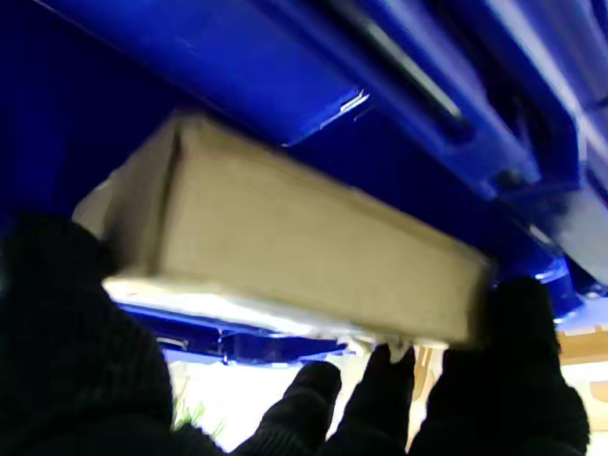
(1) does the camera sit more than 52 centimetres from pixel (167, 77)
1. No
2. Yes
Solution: 1
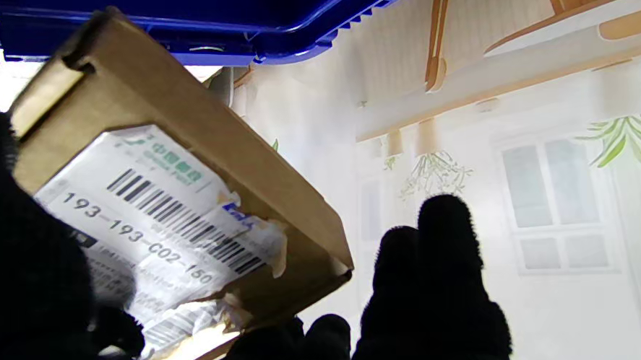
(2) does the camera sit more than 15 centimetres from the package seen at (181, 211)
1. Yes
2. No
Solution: 2
